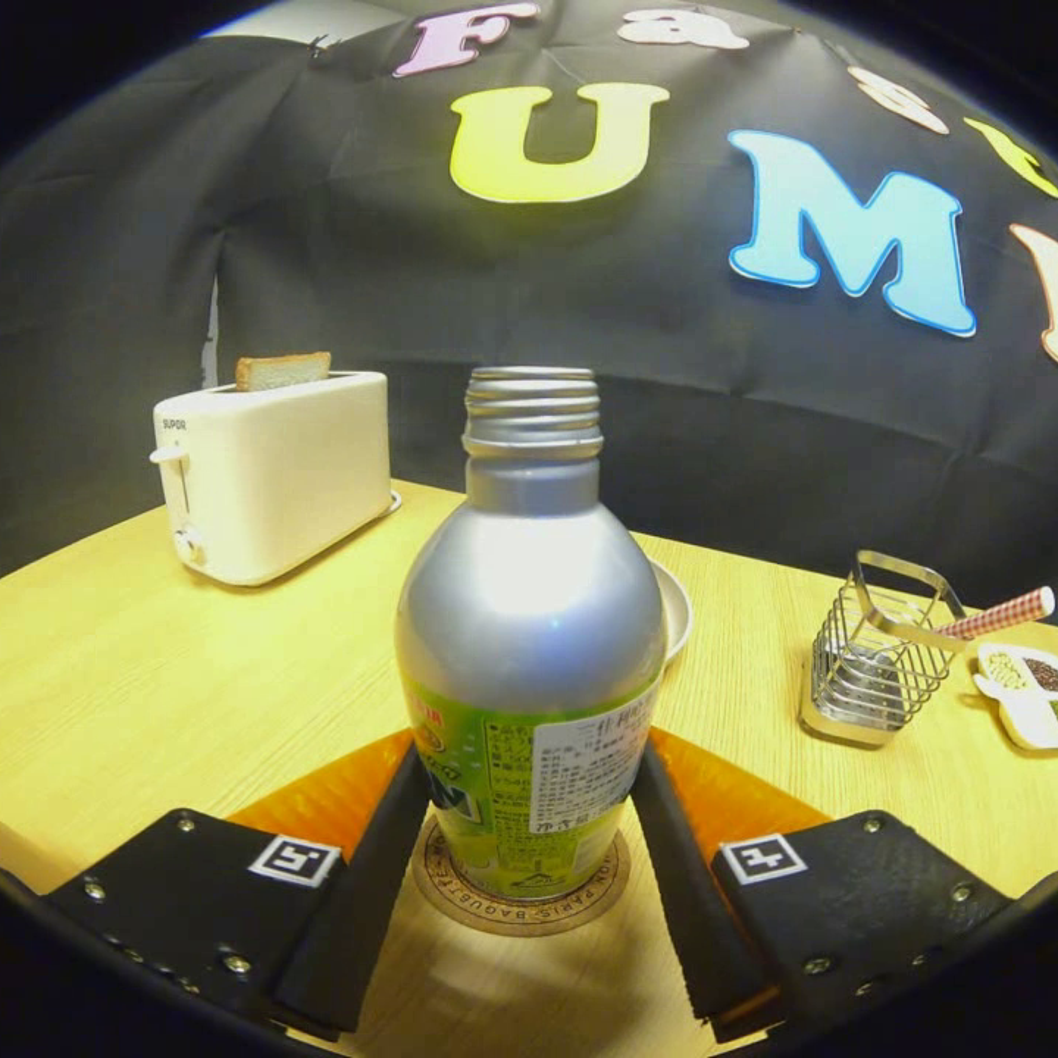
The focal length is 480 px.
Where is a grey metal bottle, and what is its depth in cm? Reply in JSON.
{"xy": [528, 614], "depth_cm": 8.3}
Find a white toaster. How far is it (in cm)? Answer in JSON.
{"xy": [274, 453], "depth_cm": 32.1}
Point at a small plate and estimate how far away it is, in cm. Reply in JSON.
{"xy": [685, 619], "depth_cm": 28.7}
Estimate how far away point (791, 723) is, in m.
0.230
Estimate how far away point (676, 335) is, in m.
0.477
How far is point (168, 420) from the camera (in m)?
0.282
